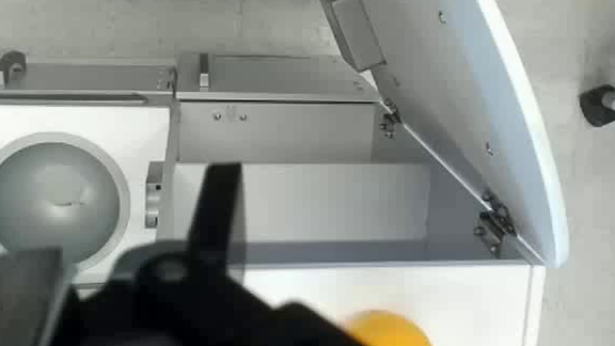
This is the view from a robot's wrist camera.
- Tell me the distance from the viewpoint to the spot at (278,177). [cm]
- Around 79 cm
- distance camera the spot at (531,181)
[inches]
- Around 19 in
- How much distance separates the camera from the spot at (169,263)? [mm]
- Around 117 mm
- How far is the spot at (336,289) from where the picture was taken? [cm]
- Around 56 cm
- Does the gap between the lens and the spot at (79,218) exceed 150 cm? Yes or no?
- No
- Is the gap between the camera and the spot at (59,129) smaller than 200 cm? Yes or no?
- Yes
